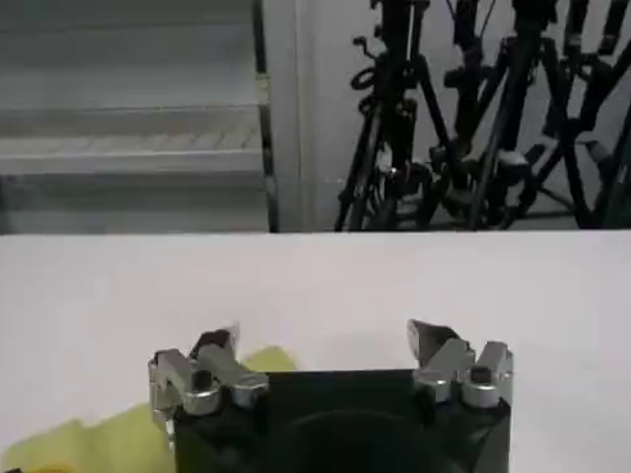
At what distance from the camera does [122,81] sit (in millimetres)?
1137

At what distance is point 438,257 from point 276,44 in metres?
0.90

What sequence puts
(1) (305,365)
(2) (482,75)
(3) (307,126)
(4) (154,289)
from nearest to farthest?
(1) (305,365)
(4) (154,289)
(2) (482,75)
(3) (307,126)

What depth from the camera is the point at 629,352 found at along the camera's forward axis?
0.26m

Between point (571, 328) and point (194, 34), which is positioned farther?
point (194, 34)

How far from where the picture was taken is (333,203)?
1369 mm

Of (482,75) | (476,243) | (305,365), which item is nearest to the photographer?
(305,365)

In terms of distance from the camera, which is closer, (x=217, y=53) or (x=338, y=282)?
(x=338, y=282)

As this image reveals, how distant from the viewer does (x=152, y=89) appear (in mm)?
1141

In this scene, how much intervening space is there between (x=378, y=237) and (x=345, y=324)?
0.416 ft

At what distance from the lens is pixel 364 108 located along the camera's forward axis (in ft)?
2.93

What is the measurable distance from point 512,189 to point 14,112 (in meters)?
1.34

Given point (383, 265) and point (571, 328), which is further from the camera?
point (383, 265)

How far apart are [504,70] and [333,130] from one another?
0.51 meters

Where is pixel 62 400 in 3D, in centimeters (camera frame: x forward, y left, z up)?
(23.9, 14.4, -9.3)

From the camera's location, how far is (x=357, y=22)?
117.9 cm

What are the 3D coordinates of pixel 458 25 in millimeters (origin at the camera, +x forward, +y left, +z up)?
(831, -278, 412)

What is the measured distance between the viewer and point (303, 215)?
4.360 ft

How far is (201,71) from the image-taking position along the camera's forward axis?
1.11m

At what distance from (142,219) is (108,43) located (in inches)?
19.04

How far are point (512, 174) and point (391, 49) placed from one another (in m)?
0.39

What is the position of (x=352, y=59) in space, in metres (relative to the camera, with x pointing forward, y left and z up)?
(1.201, -0.104, 0.495)

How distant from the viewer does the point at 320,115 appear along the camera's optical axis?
1261mm
